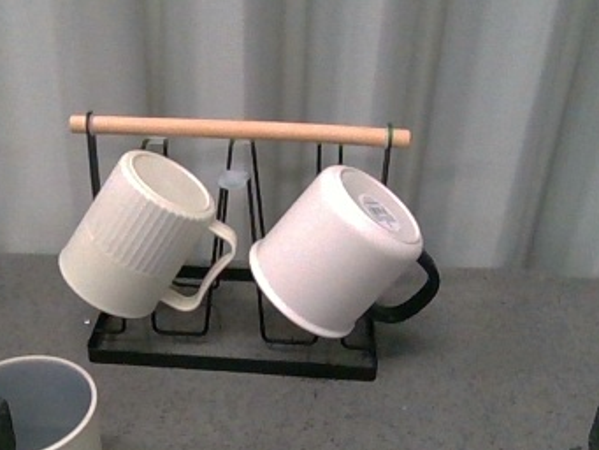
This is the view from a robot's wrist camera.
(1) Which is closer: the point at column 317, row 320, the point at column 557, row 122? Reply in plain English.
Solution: Looking at the point at column 317, row 320 and the point at column 557, row 122, what sits nearer the lens is the point at column 317, row 320.
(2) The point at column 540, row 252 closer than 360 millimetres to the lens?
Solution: nope
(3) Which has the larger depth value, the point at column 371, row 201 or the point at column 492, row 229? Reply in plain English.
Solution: Of the point at column 371, row 201 and the point at column 492, row 229, the camera is farther from the point at column 492, row 229.
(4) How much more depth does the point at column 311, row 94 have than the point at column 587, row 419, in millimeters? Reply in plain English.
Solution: With the point at column 587, row 419 set to zero depth, the point at column 311, row 94 sits at 149 millimetres.
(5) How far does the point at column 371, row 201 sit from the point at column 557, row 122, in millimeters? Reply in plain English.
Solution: Measured in 3D, the distance from the point at column 557, row 122 to the point at column 371, row 201 is 285 millimetres.
